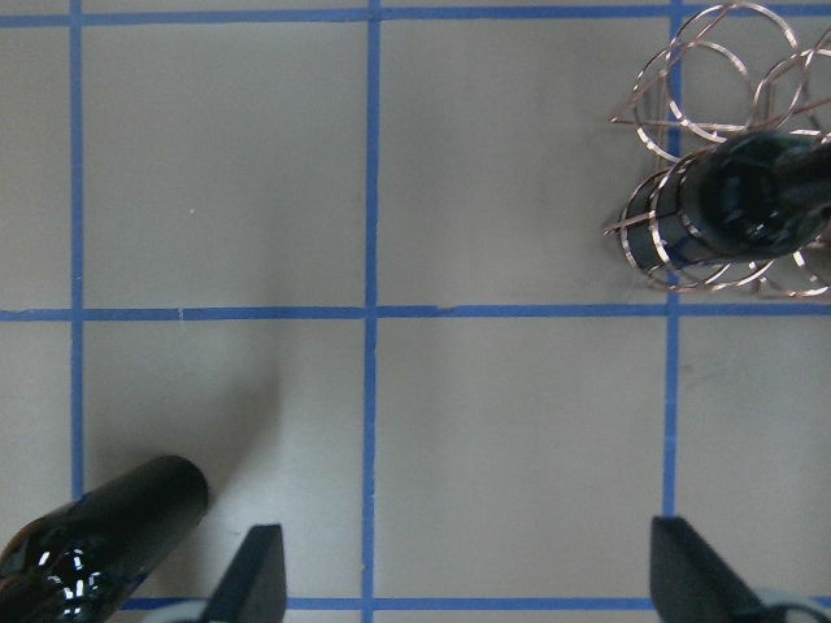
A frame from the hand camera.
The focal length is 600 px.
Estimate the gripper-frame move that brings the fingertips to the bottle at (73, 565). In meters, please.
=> left by 0.202, down by 0.096 and forward by 0.161
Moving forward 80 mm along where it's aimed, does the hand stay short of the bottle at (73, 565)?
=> yep
